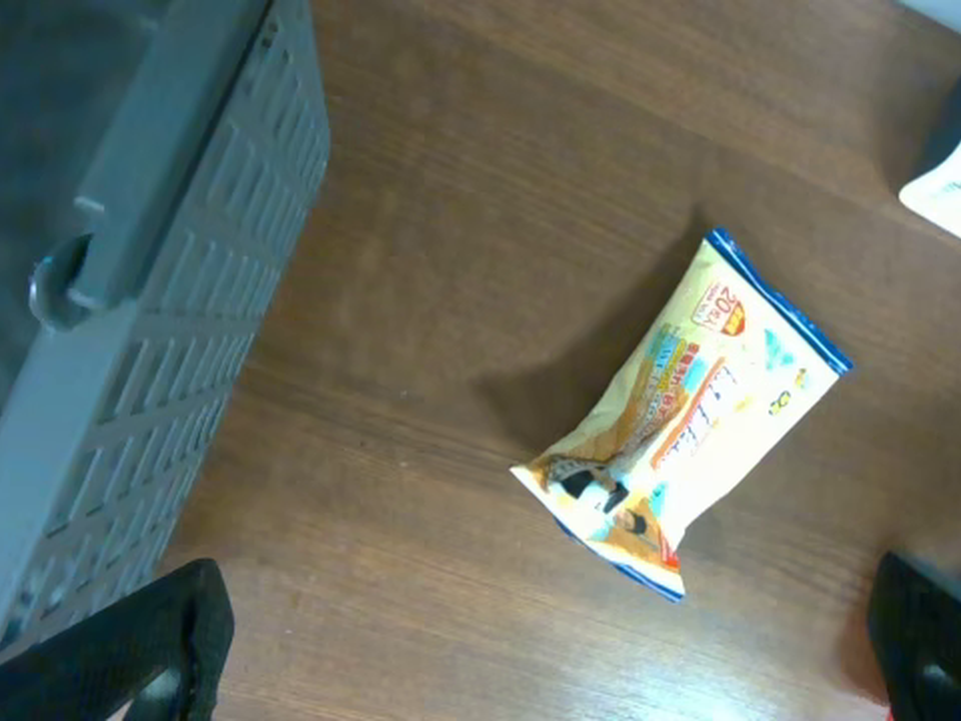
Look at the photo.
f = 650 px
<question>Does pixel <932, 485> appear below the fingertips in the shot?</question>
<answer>No</answer>
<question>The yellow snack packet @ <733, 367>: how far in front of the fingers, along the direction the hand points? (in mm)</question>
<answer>About 300 mm</answer>
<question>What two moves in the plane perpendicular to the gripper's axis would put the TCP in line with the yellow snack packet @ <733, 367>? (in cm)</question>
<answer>11.3 cm to the right; 11.3 cm down</answer>
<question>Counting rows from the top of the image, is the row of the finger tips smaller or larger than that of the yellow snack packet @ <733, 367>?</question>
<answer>Larger</answer>
